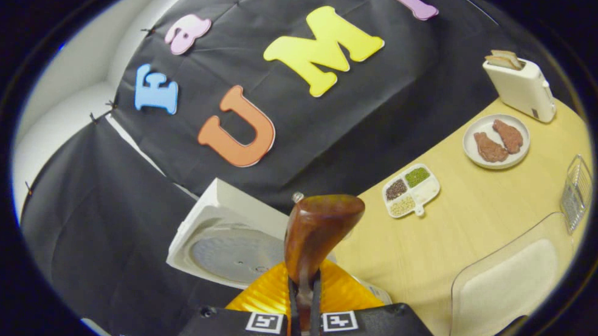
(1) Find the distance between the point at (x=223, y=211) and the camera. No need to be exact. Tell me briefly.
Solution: The depth of the point at (x=223, y=211) is 18cm.
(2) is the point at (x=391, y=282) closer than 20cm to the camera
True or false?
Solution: False.
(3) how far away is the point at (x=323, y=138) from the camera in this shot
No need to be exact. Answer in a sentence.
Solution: The estimated depth of the point at (x=323, y=138) from the camera is 69cm.
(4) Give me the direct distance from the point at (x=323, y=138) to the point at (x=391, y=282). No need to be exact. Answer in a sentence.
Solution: The straight-line distance between the point at (x=323, y=138) and the point at (x=391, y=282) is 56cm.
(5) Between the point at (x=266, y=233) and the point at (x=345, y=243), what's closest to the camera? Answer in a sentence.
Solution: Looking at the point at (x=266, y=233) and the point at (x=345, y=243), what sits nearer the lens is the point at (x=266, y=233).
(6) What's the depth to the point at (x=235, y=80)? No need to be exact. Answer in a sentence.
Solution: Relative to the camera, the point at (x=235, y=80) sits at a depth of 65cm.
